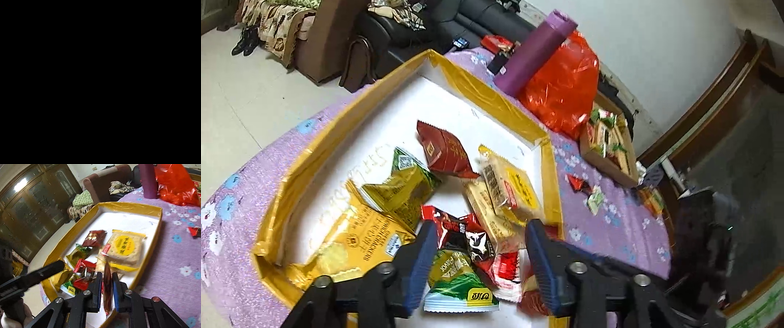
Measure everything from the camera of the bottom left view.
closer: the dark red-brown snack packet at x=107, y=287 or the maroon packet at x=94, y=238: the dark red-brown snack packet
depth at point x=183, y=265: 11.7 cm
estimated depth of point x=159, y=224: 15.9 cm
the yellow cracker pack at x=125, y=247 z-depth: 16.5 cm
